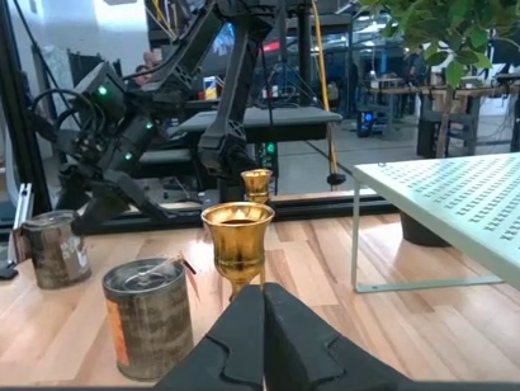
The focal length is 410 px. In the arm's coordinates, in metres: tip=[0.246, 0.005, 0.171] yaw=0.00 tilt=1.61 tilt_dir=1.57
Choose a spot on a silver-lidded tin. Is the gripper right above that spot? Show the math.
Silver-lidded tin: pixel (145, 283)
Spot straight below the gripper: below the image
Offset right in the image ≈ -0.084 m
Offset up in the image ≈ 0.221 m
Image right, in the arm's axes = (cos(yaw), sin(yaw)) = (cos(0.00), sin(0.00)) = (1.000, 0.000)
Image up, in the arm's axes = (-sin(yaw), cos(yaw)) = (0.000, 1.000)
Move = offset right × image right + offset up × image up = -0.084 × (1.000, 0.000) + 0.221 × (0.000, 1.000) = (-0.084, 0.221) m
Goal = tip + move = (0.246, 0.005) + (-0.084, 0.221) = (0.162, 0.226) m
Length of the move = √((-0.084)² + 0.221²) = 0.236 m
Lined up (within 0.02 m)? 0.236 ≥ 0.02, so no
